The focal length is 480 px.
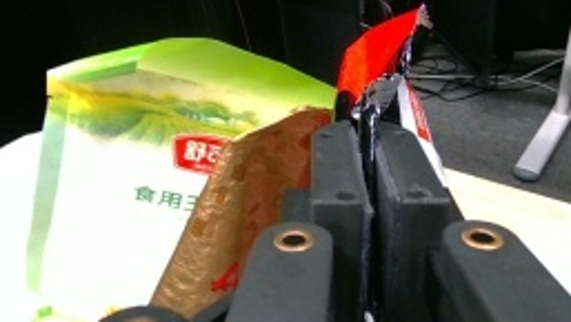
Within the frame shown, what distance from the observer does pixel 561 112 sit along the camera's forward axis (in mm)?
1496

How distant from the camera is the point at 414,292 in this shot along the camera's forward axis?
0.080 m

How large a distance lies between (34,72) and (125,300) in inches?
44.50

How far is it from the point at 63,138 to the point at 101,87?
0.034m

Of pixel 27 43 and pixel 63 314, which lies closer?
pixel 63 314

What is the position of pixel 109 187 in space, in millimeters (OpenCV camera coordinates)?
(-82, 12, 235)

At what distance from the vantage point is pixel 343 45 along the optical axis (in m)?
1.600

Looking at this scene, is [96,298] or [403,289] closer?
[403,289]

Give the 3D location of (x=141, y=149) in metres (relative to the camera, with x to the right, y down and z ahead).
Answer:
(-0.066, -0.006, 0.229)

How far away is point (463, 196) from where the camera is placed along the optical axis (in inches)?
15.65

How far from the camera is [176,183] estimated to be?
9.29 inches

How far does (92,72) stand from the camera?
19.8 cm

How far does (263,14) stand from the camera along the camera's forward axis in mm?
1565

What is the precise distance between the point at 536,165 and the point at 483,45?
17.55 inches

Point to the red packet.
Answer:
(381, 54)

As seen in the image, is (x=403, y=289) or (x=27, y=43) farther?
(x=27, y=43)

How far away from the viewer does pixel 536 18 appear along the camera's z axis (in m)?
1.786

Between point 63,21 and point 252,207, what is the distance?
4.003 ft
